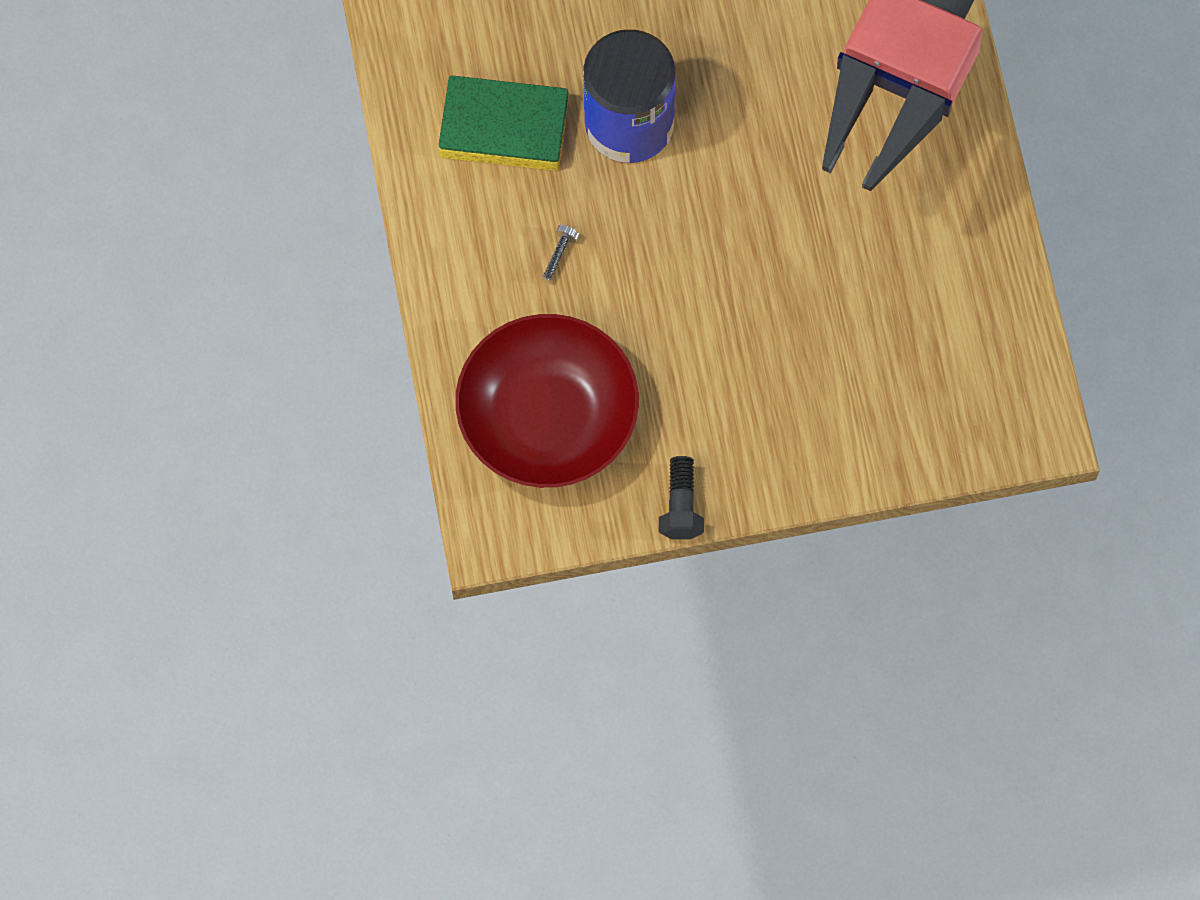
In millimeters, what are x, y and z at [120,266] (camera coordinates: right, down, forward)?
(-507, -194, 3791)

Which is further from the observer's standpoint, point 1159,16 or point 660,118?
point 1159,16

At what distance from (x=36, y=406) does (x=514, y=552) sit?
3.383 ft

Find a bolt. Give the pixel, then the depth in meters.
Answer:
(564,240), 2.931 meters

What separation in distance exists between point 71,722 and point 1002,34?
123.1 centimetres

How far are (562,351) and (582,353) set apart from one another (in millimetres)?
17

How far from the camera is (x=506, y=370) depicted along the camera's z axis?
2.899 meters

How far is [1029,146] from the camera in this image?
3.824 meters

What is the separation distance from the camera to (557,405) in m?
2.896

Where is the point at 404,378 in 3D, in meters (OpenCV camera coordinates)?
(-0.204, -0.075, 3.750)

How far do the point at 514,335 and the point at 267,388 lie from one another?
90.1 centimetres

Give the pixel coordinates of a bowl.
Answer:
[547,400]

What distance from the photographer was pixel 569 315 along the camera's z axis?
2.924m

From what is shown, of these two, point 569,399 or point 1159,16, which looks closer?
point 569,399

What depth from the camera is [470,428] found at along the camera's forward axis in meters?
2.866

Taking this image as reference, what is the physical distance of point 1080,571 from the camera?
367.9cm

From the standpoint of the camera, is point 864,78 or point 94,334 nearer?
point 864,78

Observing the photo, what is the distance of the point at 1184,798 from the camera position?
11.827 feet

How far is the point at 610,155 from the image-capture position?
2.954 metres
